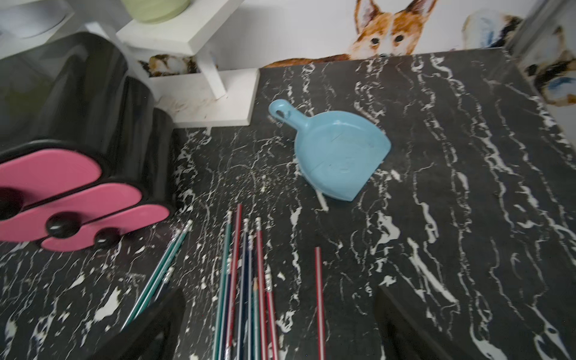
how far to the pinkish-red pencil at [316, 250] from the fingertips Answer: 18.3 cm.
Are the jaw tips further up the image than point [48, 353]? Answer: Yes.
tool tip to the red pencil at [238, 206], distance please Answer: 22.8 cm from the fingertips.
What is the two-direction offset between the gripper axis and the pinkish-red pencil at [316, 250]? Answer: It's 4.8 cm right and 10.7 cm down in the gripper's frame.
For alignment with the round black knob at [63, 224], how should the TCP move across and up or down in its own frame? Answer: To center the round black knob at [63, 224] on the tool axis, the gripper moves 25.4 cm left and 5.7 cm down.
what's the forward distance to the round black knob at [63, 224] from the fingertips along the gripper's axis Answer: Looks like 12.5 cm.
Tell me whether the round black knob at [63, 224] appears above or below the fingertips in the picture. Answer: The round black knob at [63, 224] appears above the fingertips in the picture.
